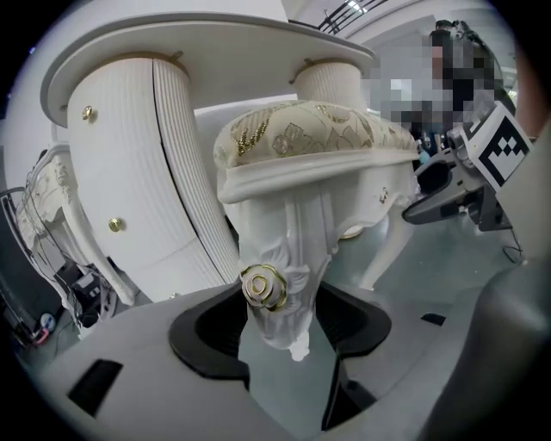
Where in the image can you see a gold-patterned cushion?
(301,133)

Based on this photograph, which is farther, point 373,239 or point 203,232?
point 373,239

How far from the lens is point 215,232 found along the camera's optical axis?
0.336 m

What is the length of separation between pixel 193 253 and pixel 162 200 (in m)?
0.143

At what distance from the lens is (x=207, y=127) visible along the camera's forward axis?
552 mm

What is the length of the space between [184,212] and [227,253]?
0.181m

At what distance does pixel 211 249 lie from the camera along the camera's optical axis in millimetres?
324

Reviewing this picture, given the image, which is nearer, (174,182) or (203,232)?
(174,182)

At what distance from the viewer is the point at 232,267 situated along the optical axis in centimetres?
39.4

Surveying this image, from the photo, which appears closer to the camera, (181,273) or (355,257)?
(181,273)

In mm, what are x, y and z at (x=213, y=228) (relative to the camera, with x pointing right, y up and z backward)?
(-176, -26, -332)

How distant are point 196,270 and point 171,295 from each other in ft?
0.325

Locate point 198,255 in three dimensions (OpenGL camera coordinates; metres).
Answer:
(-0.201, -0.091, -0.290)

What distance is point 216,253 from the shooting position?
0.337 meters

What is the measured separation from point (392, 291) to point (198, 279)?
0.618 m

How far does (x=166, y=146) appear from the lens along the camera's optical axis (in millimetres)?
195

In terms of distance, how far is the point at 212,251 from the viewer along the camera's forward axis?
32.5 cm

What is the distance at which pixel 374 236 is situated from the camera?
0.534 m
